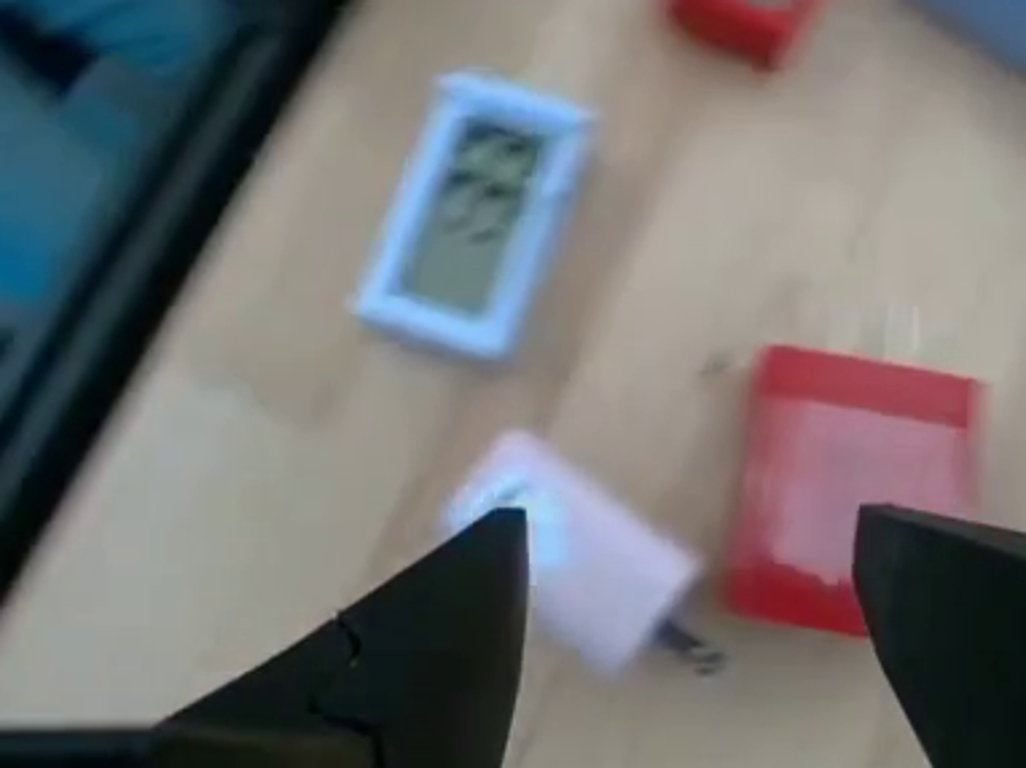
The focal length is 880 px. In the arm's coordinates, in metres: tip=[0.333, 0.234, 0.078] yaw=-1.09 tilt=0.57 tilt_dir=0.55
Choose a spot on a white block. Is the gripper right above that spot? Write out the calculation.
White block: at (573, 565)
Spot straight below the gripper: (688, 559)
Offset right in the image ≈ -0.020 m
Offset up in the image ≈ -0.002 m
Image right, in the arm's axes = (cos(yaw), sin(yaw)) = (cos(-1.09), sin(-1.09)) = (0.462, -0.887)
Image up, in the arm's axes = (-sin(yaw), cos(yaw)) = (0.887, 0.462)
Move = offset right × image right + offset up × image up = -0.020 × (0.462, -0.887) + (-0.002) × (0.887, 0.462) = (-0.011, 0.017) m
New position = tip + move = (0.333, 0.234) + (-0.011, 0.017) = (0.322, 0.251) m
Length of the move = √((-0.011)² + 0.017²) = 0.02025 m
Lined up (within 0.02 m)? 0.02025 ≥ 0.02, so no
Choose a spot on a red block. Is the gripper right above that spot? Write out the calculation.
Red block: at (852, 482)
Spot straight below the gripper: (688, 559)
Offset right in the image ≈ 0.034 m
Offset up in the image ≈ 0.015 m
Image right, in the arm's axes = (cos(yaw), sin(yaw)) = (cos(-1.09), sin(-1.09)) = (0.462, -0.887)
Image up, in the arm's axes = (-sin(yaw), cos(yaw)) = (0.887, 0.462)
Move = offset right × image right + offset up × image up = 0.034 × (0.462, -0.887) + 0.015 × (0.887, 0.462) = (0.029, -0.023) m
New position = tip + move = (0.333, 0.234) + (0.029, -0.023) = (0.362, 0.211) m
Length of the move = √(0.029² + (-0.023)²) = 0.037 m
Lined up (within 0.02 m)? 0.037 ≥ 0.02, so no
